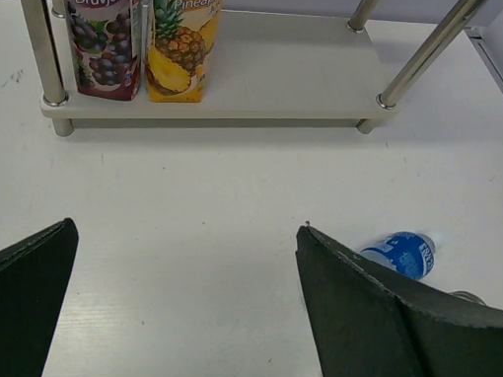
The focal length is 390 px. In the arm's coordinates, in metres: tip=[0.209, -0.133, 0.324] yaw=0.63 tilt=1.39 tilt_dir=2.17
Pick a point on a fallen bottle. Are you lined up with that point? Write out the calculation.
Fallen bottle: at (399, 252)
Spot straight below the gripper: (142, 341)
Error right in the image ~ 0.287 m
Error up in the image ~ 0.099 m
Image right, in the arm's axes = (cos(yaw), sin(yaw)) = (cos(0.63), sin(0.63)) = (0.808, 0.589)
Image up, in the arm's axes = (-sin(yaw), cos(yaw)) = (-0.589, 0.808)
Move = error right * image right + error up * image up = 0.287 * (0.808, 0.589) + 0.099 * (-0.589, 0.808) = (0.174, 0.249) m
Target = tip + move = (0.209, -0.133) + (0.174, 0.249) = (0.383, 0.116) m
Distance to move = sqrt(0.174**2 + 0.249**2) = 0.304 m
Lined up (within 0.02 m)? 0.304 >= 0.02, so no
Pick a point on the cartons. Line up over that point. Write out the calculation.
Cartons: at (179, 37)
Spot straight below the gripper: (142, 341)
Error right in the image ~ 0.004 m
Error up in the image ~ 0.274 m
Image right, in the arm's axes = (cos(yaw), sin(yaw)) = (cos(0.63), sin(0.63)) = (0.808, 0.589)
Image up, in the arm's axes = (-sin(yaw), cos(yaw)) = (-0.589, 0.808)
Move = error right * image right + error up * image up = 0.004 * (0.808, 0.589) + 0.274 * (-0.589, 0.808) = (-0.158, 0.224) m
Target = tip + move = (0.209, -0.133) + (-0.158, 0.224) = (0.051, 0.091) m
Distance to move = sqrt((-0.158)**2 + 0.224**2) = 0.274 m
Lined up to begin with (within 0.02 m)? 0.274 >= 0.02, so no
